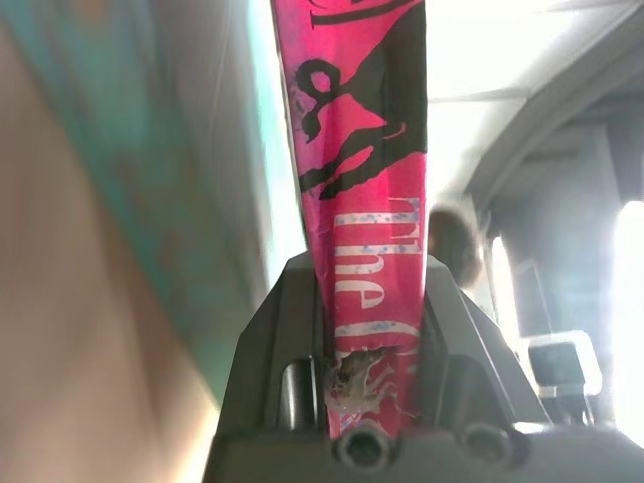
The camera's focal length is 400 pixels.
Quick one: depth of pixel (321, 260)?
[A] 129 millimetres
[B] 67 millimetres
[B] 67 millimetres
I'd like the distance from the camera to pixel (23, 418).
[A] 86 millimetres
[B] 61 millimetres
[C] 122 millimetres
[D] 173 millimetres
[A] 86 millimetres
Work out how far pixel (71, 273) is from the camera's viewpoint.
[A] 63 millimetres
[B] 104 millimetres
[B] 104 millimetres
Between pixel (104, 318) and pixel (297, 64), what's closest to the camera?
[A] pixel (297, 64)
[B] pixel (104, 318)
[A] pixel (297, 64)
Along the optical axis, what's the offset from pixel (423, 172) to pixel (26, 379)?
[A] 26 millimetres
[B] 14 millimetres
[A] 26 millimetres
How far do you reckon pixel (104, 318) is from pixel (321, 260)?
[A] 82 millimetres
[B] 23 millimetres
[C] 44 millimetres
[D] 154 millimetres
[A] 82 millimetres
